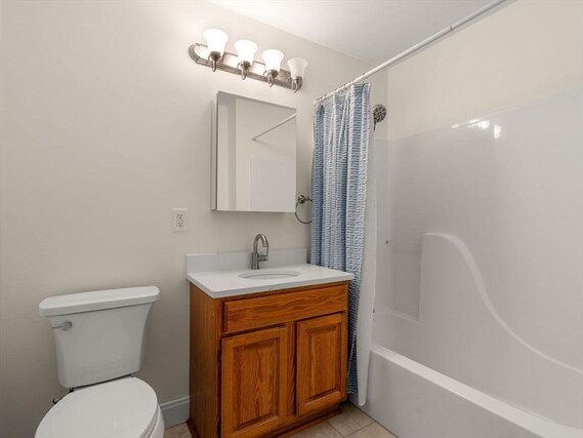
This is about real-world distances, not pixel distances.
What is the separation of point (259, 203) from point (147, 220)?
65 centimetres

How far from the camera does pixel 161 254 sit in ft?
5.61

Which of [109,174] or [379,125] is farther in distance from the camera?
[379,125]

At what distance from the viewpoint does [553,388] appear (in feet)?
5.20

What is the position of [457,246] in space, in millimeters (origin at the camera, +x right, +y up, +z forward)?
(1151, -191, 2123)

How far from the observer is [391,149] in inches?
106

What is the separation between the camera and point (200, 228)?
6.00 feet

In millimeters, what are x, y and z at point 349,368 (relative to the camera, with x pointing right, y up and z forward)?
(347, -885, 1820)

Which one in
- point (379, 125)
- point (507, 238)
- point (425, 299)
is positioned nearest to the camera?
point (507, 238)

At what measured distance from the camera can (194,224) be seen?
181 cm

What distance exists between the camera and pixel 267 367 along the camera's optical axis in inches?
58.9

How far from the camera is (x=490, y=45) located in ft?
6.82

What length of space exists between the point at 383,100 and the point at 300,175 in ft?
3.91

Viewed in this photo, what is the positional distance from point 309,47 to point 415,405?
91.7 inches

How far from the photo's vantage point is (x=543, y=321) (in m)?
1.70

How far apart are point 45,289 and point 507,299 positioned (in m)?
2.50

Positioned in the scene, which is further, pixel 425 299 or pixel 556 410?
pixel 425 299

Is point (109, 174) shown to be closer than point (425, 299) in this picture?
Yes

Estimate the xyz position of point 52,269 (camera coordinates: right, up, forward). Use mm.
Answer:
(-1123, -236, 1459)

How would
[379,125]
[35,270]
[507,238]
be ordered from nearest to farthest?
1. [35,270]
2. [507,238]
3. [379,125]

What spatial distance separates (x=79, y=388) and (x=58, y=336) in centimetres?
27

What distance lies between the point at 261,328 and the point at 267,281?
225mm

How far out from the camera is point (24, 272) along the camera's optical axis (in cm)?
141
